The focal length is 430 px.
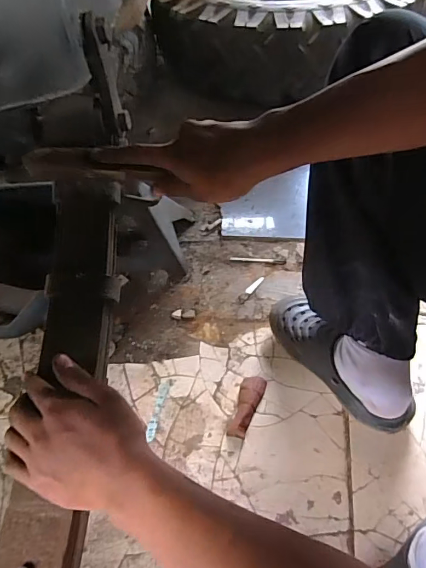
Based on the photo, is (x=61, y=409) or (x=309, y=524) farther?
(x=309, y=524)

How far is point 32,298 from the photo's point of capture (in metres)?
0.736

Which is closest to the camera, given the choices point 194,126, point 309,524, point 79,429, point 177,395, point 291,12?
point 79,429

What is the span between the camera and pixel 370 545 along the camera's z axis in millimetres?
516

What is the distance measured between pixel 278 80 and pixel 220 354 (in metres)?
0.667

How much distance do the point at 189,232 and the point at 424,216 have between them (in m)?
0.505

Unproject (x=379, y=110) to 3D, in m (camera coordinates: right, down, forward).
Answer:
(0.138, -0.142, 0.345)

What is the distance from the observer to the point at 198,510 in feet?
0.955

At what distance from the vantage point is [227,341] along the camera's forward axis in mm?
732

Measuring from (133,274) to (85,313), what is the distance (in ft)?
1.255

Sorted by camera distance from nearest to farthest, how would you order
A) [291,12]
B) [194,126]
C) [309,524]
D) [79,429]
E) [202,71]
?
[79,429] → [194,126] → [309,524] → [291,12] → [202,71]

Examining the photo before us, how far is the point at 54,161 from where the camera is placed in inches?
18.17

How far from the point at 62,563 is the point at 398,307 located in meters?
0.430

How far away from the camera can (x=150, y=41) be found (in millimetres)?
1119

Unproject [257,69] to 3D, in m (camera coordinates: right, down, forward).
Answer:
(0.104, -0.491, 0.982)

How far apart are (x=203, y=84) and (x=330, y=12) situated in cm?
34.8

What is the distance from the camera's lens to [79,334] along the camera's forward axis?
455mm

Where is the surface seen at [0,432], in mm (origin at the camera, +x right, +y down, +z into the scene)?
(-322, 227, 665)

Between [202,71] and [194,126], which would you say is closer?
[194,126]

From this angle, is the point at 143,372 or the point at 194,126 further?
the point at 143,372

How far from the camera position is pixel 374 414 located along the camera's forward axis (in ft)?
1.873

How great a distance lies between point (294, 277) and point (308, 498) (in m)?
0.381

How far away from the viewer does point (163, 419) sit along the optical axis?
2.153 feet
